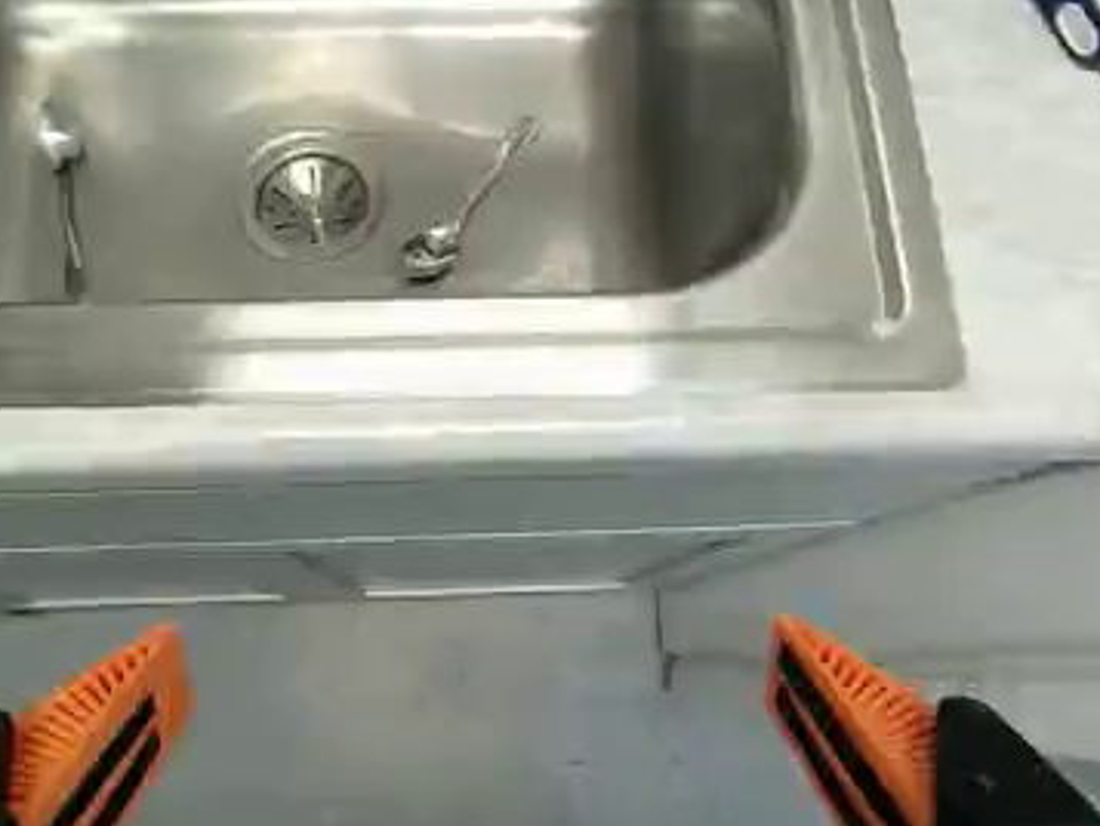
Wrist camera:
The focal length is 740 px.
(1) With the wrist camera held in place, toward which side should the drain at (309, 211) be moved to centre it horizontally in the image?
Solution: Right.
(2) Is the width of the drain at (309, 211) smaller than 200 millimetres?
Solution: Yes.
